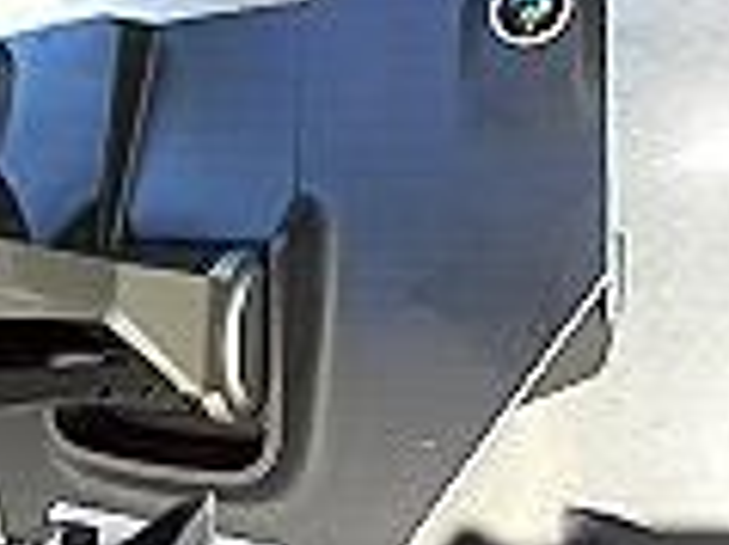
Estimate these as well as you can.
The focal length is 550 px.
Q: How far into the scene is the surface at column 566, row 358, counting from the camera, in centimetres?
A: about 39.4 centimetres
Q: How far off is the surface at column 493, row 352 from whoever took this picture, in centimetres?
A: about 38.7 centimetres
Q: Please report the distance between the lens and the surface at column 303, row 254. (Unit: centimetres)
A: about 40.6 centimetres
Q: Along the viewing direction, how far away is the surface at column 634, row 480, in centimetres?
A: about 63.4 centimetres
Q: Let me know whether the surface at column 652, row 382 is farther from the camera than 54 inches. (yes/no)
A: no
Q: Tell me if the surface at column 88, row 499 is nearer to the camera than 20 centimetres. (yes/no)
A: no
